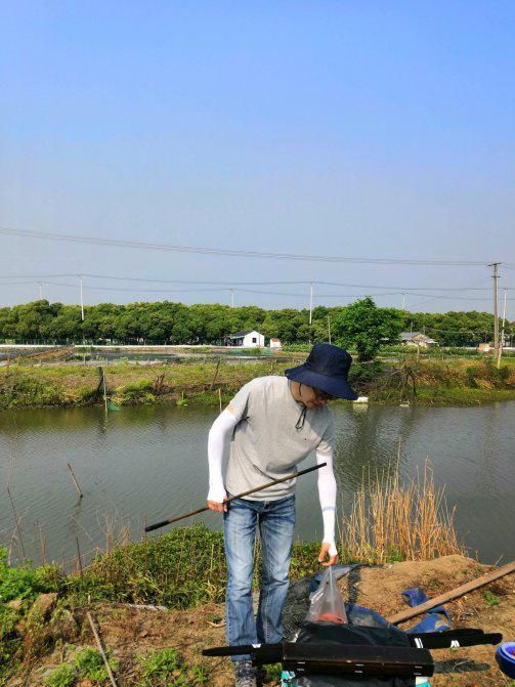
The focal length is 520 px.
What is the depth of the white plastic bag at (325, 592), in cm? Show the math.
Endpoints: (328, 566), (328, 623)
Real span ≈ 26.7 cm
Apparent span = 623 − 566 = 57 px
Distance from the camera = focal length × real span / apparent span = 520 × 26.7 / 57 = 243.6 cm
